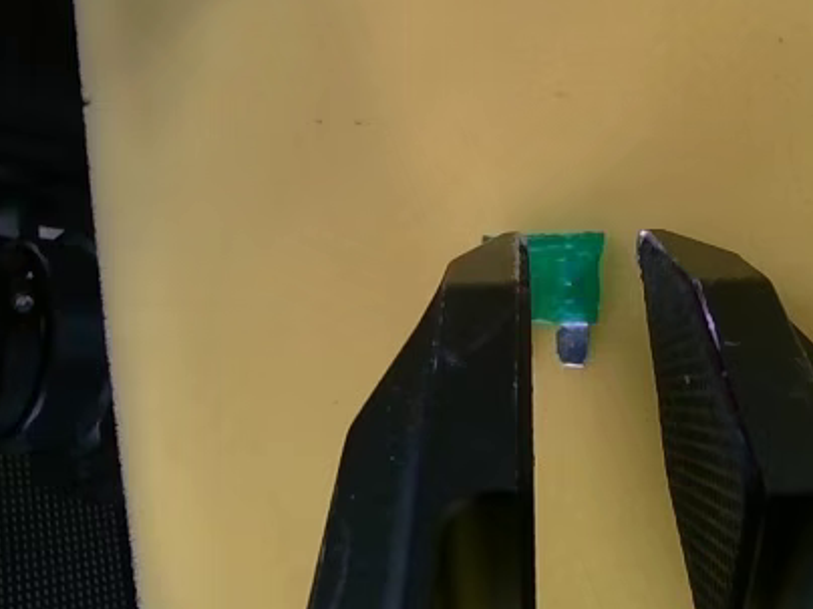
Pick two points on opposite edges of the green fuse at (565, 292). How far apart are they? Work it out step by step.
Actual span ≈ 1.7 cm
Edge pixels: (565, 234), (565, 364)
Span in pixels = 364 − 234 = 130 px
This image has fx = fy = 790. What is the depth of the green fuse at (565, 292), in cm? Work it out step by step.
Depth = focal length × actual span ÷ span in pixels = 790 × 1.7 ÷ 130 = 10.3 cm
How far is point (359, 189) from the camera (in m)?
0.139
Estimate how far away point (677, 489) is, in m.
0.085
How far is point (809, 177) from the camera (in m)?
0.092
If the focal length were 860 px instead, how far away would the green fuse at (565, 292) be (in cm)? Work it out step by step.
Depth = focal length × actual span ÷ span in pixels = 860 × 1.7 ÷ 130 = 11.2 cm
